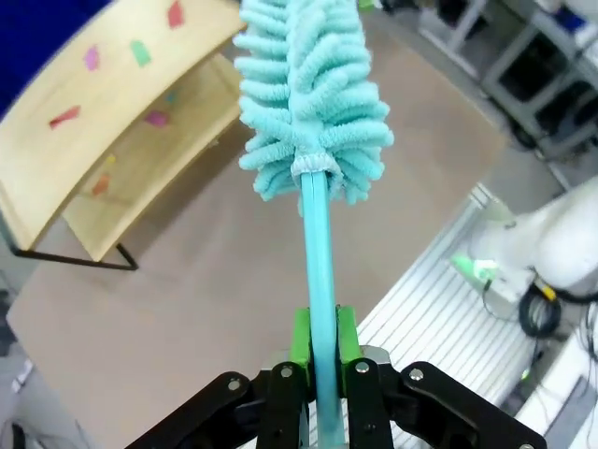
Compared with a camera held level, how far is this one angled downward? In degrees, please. ~80°
